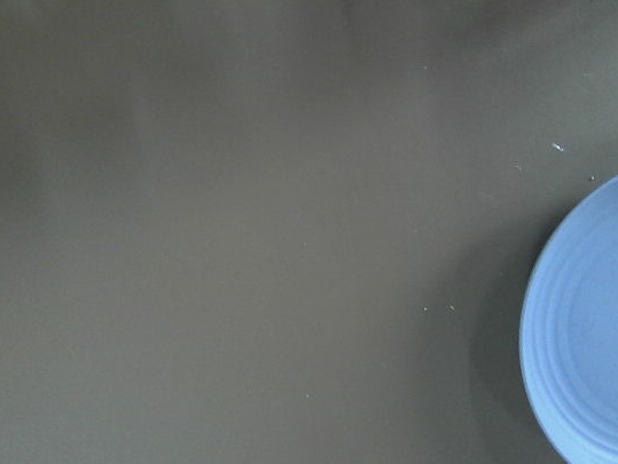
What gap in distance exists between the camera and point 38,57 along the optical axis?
32.7 cm

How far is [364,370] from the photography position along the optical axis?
0.35m

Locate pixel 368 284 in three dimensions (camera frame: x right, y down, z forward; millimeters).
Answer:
(39, 34, 349)

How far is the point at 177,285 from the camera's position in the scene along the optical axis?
341mm

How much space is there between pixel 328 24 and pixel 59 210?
206mm

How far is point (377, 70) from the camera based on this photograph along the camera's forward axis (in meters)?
0.34

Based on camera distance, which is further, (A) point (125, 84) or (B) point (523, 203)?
(B) point (523, 203)

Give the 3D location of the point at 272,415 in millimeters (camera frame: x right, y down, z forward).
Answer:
(-24, 121, 349)

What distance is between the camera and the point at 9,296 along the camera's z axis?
334 mm

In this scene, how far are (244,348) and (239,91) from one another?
0.17 metres

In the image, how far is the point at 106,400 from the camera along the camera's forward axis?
1.121ft

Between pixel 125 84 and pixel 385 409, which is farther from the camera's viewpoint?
pixel 385 409

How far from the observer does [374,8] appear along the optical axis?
33.9cm

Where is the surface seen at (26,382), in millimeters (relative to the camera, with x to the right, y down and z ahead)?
(-181, 96, 338)

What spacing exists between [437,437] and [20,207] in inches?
12.16

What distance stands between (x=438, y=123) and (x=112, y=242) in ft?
0.73

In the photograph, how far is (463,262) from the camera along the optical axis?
35.3 centimetres

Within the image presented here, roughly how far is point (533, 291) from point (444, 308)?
5.6 centimetres

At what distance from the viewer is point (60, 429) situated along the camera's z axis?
0.34 meters

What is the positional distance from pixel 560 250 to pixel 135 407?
0.29 metres
